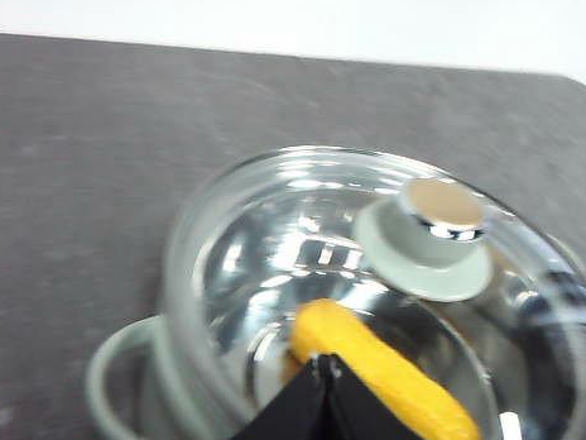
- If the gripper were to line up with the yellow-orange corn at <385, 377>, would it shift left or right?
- right
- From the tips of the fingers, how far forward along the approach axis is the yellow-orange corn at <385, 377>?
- 162 millimetres
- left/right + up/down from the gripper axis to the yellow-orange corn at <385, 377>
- 34 millimetres to the right, then 103 millimetres down
